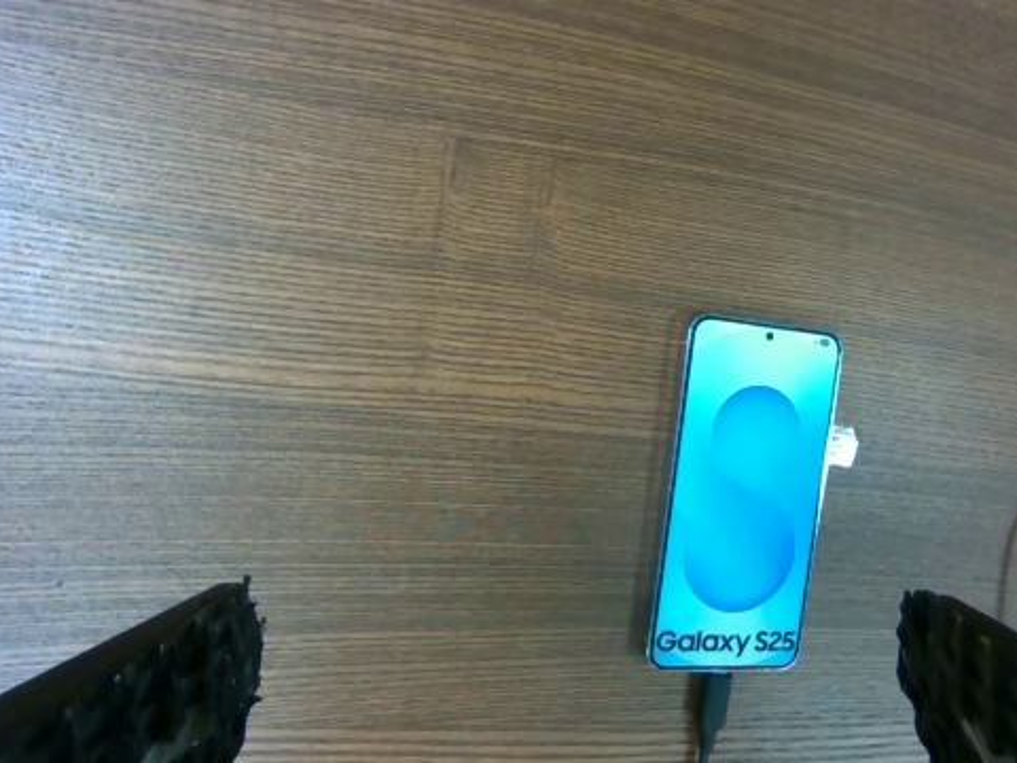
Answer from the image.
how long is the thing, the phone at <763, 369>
5.7 in

